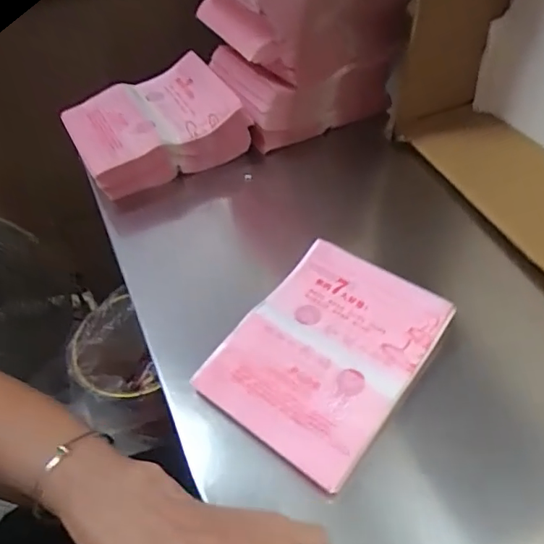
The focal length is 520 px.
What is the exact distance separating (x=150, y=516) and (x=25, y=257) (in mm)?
863

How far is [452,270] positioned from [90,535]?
43.1cm

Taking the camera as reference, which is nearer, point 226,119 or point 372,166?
point 226,119

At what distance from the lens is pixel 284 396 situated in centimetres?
36.0

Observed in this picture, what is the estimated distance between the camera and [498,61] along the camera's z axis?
520 mm

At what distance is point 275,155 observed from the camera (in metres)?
0.55

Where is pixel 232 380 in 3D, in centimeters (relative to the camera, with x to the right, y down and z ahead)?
(-2.8, 7.7, 36.9)

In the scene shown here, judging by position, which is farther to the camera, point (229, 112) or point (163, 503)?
point (229, 112)

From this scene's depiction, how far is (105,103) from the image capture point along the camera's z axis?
1.759 feet

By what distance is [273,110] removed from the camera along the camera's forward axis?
0.51m

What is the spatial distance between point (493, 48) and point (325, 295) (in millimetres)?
313

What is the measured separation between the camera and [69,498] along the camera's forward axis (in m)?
0.29

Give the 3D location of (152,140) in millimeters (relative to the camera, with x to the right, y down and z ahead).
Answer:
(-113, -124, 488)

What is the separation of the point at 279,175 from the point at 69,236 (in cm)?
55.6

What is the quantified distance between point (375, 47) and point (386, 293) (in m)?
0.27

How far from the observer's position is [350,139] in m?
0.56

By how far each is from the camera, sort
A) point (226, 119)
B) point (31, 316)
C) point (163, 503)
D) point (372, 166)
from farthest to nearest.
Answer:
1. point (31, 316)
2. point (372, 166)
3. point (226, 119)
4. point (163, 503)

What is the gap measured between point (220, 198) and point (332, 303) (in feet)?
0.70

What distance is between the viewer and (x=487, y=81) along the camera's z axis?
0.54m

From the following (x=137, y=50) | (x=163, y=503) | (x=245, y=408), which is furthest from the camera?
(x=137, y=50)

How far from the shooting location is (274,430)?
34.8 cm

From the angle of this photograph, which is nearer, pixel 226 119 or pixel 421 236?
pixel 226 119

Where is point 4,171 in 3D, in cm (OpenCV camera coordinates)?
(-46.4, -17.5, 89.8)
